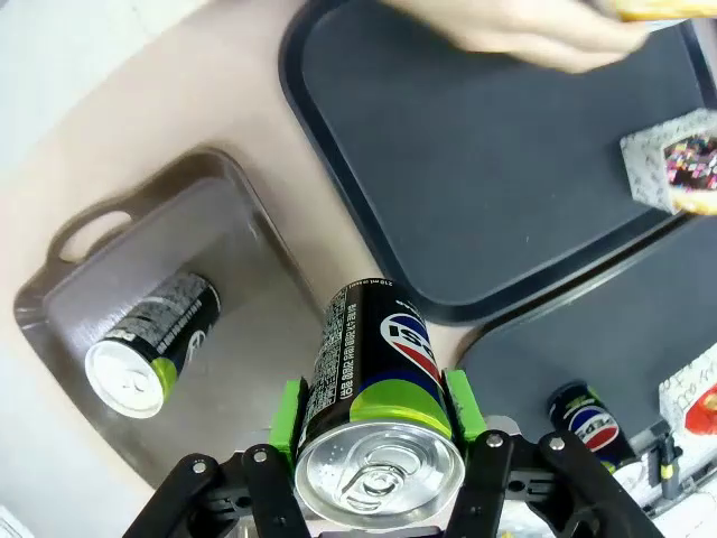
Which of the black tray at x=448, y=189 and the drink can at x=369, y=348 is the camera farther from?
The black tray.
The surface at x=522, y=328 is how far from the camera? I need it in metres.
0.321 m.
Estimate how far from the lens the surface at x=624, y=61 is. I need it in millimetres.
233 mm.
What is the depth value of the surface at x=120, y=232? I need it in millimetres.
277 mm.
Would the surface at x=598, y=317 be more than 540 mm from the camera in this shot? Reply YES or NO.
NO.
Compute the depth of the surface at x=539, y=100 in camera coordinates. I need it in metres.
0.249 m.
